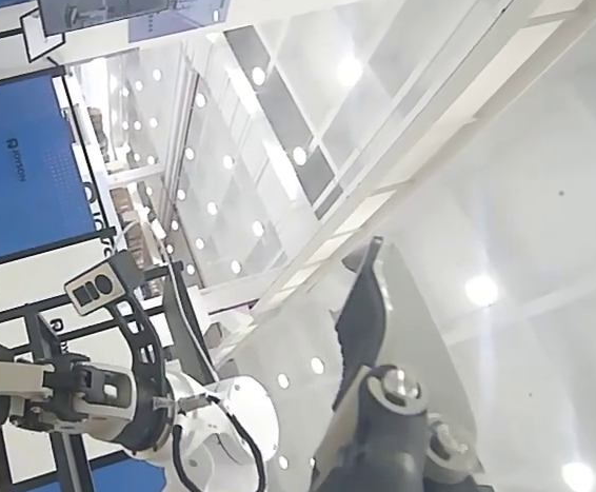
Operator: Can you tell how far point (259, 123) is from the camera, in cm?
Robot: Estimated at 818.3 centimeters.
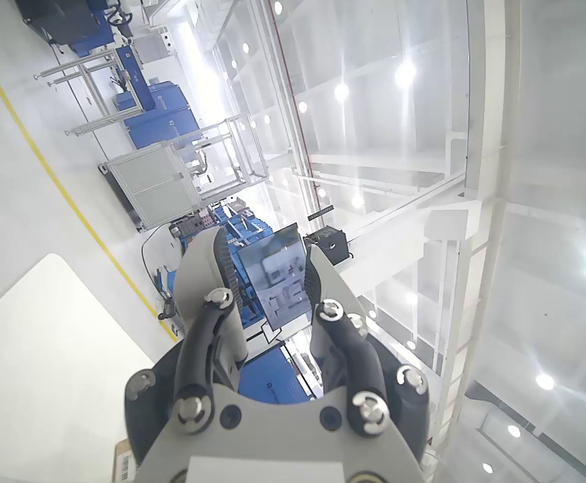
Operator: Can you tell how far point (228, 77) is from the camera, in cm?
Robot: Estimated at 730.8 centimeters.
